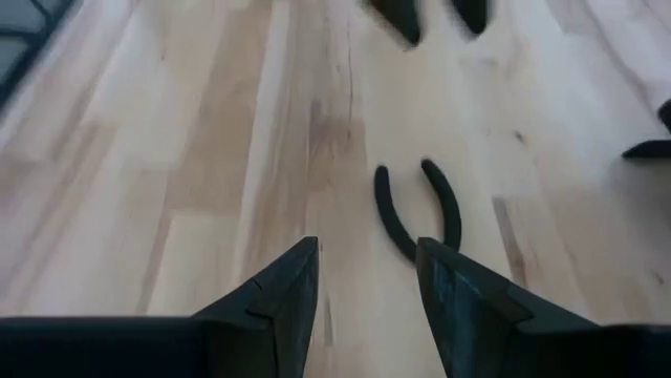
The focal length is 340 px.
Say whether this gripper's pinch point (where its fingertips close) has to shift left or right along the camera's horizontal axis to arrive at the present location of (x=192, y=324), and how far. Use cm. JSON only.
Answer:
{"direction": "left", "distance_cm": 2.6}

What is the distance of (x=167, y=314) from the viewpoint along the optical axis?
0.630 ft

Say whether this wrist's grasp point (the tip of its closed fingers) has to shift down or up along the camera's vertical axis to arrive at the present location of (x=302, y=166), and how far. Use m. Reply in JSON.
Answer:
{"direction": "up", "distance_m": 0.037}

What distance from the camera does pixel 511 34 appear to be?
0.35 m

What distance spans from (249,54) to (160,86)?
8.1cm

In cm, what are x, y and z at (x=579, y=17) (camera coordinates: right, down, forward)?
(27.2, -19.5, 37.6)

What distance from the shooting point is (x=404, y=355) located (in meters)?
0.19

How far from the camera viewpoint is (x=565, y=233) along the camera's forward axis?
9.33 inches

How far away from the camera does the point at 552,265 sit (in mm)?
224

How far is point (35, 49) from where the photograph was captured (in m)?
0.29

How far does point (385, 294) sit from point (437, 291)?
0.407 ft

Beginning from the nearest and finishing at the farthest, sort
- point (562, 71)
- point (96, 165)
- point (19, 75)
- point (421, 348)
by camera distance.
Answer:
point (421, 348) < point (96, 165) < point (19, 75) < point (562, 71)

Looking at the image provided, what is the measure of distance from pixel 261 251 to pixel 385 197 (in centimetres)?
8.9

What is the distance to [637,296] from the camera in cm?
21.7

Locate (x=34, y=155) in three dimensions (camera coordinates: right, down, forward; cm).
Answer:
(-21.5, -2.5, 23.8)

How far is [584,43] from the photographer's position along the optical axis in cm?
35.2

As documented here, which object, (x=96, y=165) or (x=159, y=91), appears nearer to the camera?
(x=96, y=165)

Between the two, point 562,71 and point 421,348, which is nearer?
point 421,348

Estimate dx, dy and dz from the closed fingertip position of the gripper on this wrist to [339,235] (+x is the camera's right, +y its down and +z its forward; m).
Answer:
(-0.009, 0.011, 0.115)

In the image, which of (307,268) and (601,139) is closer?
(307,268)

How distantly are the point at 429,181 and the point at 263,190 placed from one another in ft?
0.39

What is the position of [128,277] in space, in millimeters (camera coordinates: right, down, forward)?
(-124, 52, 201)

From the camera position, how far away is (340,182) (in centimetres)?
24.5

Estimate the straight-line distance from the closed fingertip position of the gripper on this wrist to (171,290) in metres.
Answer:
0.15

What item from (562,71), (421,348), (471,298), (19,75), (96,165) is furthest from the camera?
(562,71)

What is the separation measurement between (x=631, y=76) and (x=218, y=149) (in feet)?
1.30

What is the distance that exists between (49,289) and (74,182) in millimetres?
73
